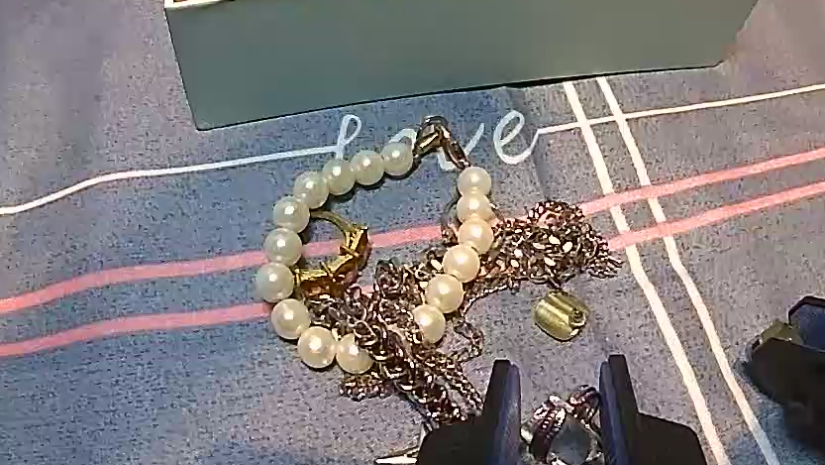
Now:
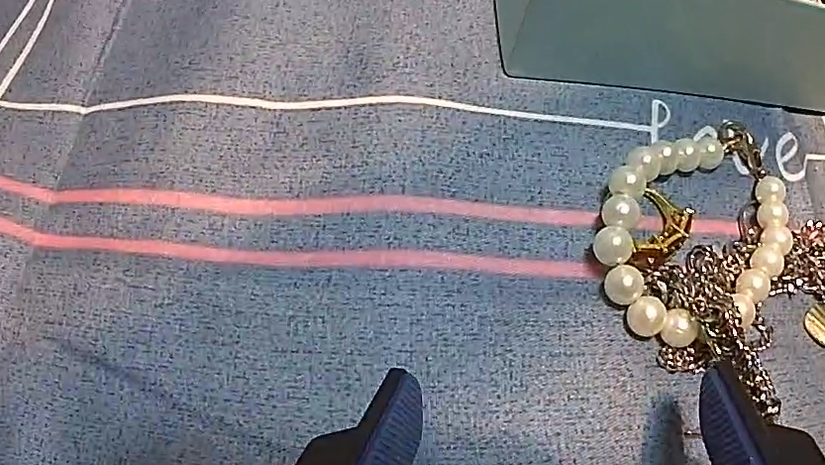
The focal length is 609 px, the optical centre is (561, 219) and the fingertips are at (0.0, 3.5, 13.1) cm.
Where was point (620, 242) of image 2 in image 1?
[277, 278]
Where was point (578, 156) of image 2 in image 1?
[257, 195]
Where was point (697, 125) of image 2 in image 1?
[392, 130]
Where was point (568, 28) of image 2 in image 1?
[224, 72]
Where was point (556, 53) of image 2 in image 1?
[225, 99]
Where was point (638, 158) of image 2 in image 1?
[301, 185]
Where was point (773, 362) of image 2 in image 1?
[486, 369]
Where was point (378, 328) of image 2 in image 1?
[89, 394]
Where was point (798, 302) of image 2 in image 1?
[525, 296]
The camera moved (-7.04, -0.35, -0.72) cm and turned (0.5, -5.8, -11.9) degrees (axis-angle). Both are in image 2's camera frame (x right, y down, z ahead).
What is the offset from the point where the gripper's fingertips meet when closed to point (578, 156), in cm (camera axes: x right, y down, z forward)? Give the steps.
In image 1: (257, 195)
Lens distortion: too large to triangulate
Depth ≈ 17.0 cm
Right of the camera = (x - centre x) × depth / focal length = (578 - 561) × 17.0 / 609 = 0.5 cm
Down from the camera = (y - centre y) × depth / focal length = (156 - 219) × 17.0 / 609 = -1.8 cm
Offset = (right, down, depth) - fingertips = (0.5, -1.8, 17.0) - (0.0, 3.5, 13.1) = (0.5, -5.3, 3.9) cm
If I closed now, would that point be between the fingertips? no
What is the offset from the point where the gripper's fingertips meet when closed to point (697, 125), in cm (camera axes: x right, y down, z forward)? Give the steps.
In image 1: (392, 130)
Lens distortion: small
With the camera's turn undone = (392, 130) rotated by (-0.5, 5.8, 11.9) degrees = (477, 111)
Disparity in x = 477 - 697 = -220 px
Pixels from centre = 477 - 561 = -84 px
Depth = (focal length × move right - pixels from centre × move ahead) / disparity = (609 × (-7.04) - (-84) × (-0.72)) / (-220) = (-4287.36 - 60.48) / (-220) = -4347.84 / (-220) = 19.8 cm
Right of the camera = (x - centre x) × depth / focal length = (697 - 561) × 19.8 / 609 = 4.4 cm
Down from the camera = (y - centre y) × depth / focal length = (125 - 219) × 19.8 / 609 = -3.1 cm
Offset = (right, down, depth) - fingertips = (4.4, -3.1, 19.8) - (0.0, 3.5, 13.1) = (4.4, -6.6, 6.7) cm
If I closed now, would that point be between the fingertips? no
